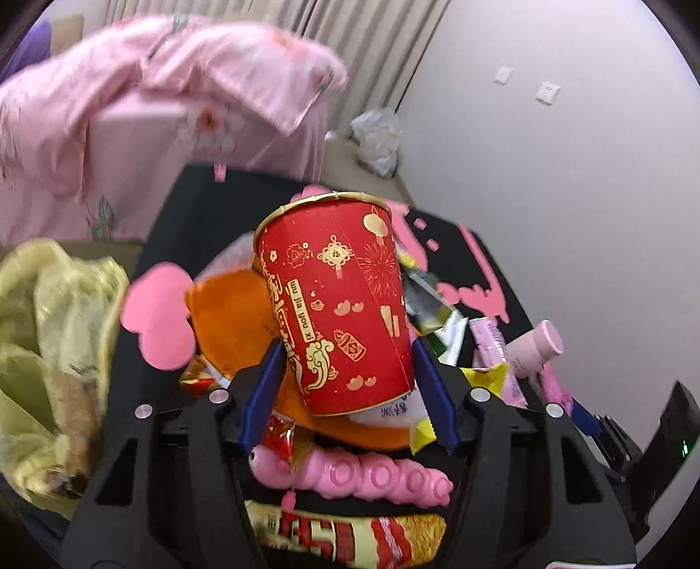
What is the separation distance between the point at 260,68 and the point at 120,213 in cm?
35.2

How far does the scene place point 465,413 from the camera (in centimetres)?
6.9

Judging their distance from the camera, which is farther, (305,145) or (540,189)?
(540,189)

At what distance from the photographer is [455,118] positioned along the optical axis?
44.87 inches

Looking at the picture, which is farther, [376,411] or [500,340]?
[500,340]

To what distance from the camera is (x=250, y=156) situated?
1.106 ft

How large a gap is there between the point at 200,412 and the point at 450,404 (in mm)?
76

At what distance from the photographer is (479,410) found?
66 millimetres

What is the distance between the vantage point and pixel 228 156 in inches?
13.02

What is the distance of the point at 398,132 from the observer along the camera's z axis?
5.137ft

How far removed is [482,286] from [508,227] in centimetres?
62.4

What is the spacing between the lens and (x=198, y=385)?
4.36 inches

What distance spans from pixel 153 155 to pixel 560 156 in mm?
1030

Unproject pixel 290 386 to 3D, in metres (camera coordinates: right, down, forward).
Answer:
(-0.026, 0.049, 0.115)

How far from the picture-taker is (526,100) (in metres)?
0.682

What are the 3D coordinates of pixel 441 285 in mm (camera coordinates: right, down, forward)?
(118, 7, 321)

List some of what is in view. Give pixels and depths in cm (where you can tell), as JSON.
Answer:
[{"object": "red paper cup", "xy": [337, 306], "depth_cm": 10.0}, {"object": "red-and-yellow snack packet", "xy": [346, 536]}, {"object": "pink segmented toy", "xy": [371, 479], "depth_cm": 12.4}, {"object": "yellow plastic bag", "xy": [47, 350]}, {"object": "orange wrapper", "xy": [231, 315], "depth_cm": 12.3}]

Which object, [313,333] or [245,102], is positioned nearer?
[313,333]
